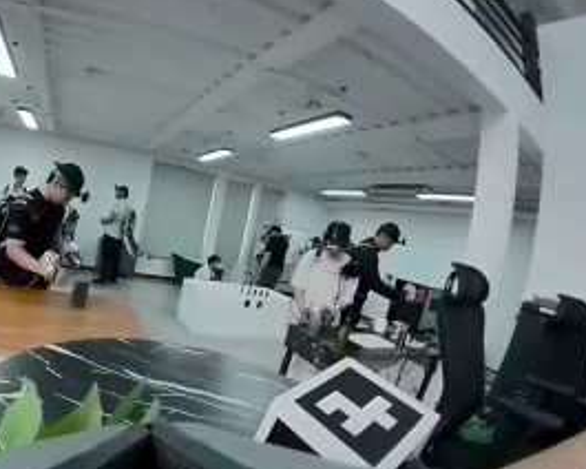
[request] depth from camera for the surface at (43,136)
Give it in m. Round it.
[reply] 4.1
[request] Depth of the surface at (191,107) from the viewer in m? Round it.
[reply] 4.1
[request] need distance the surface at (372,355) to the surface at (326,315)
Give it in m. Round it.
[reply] 0.4
